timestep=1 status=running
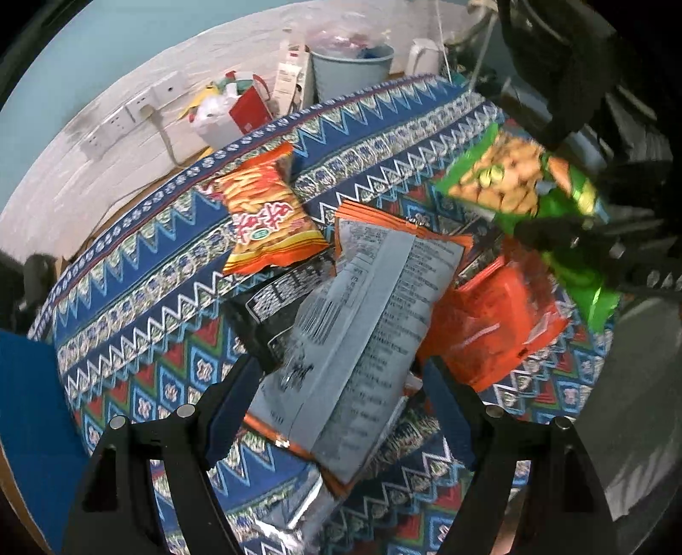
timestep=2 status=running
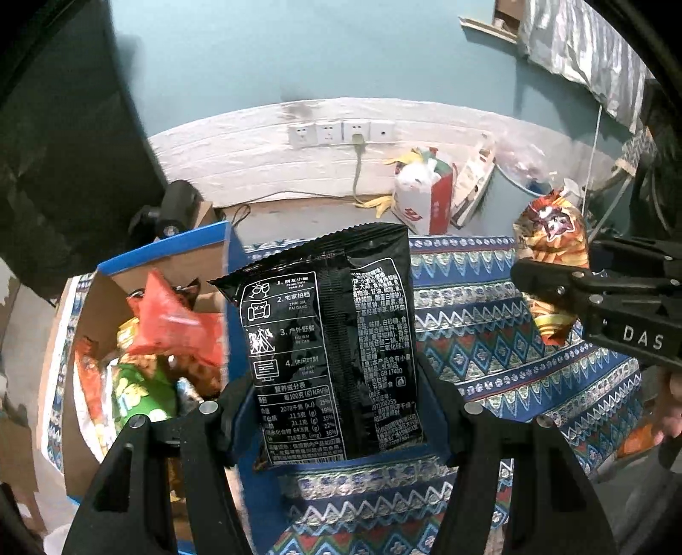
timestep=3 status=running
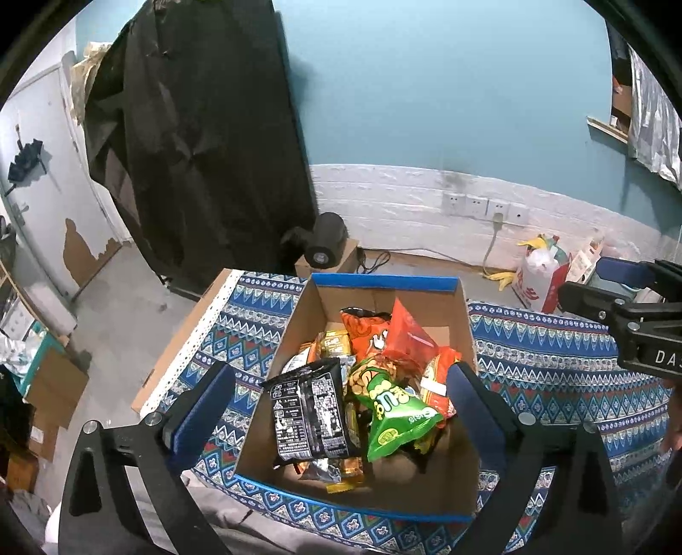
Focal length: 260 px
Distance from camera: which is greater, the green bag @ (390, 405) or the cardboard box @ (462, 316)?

I think the cardboard box.

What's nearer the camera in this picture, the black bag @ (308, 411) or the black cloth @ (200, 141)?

The black bag is in front.

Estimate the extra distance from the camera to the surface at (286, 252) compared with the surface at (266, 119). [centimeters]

Depth difference is 28.6cm.

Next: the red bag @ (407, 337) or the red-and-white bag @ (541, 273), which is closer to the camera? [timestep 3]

The red bag is in front.

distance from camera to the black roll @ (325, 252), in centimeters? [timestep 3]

I'd say 91.6cm.

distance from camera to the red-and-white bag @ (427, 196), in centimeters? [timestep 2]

Roughly 67.5cm from the viewpoint.

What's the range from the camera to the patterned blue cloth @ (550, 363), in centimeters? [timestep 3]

Looks like 33.0cm.

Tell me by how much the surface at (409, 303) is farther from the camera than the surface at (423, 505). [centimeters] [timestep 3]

16.9cm farther.

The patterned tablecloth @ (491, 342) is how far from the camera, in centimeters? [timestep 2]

30.0cm or so.

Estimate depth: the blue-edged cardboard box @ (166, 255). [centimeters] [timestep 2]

About 26.3cm.

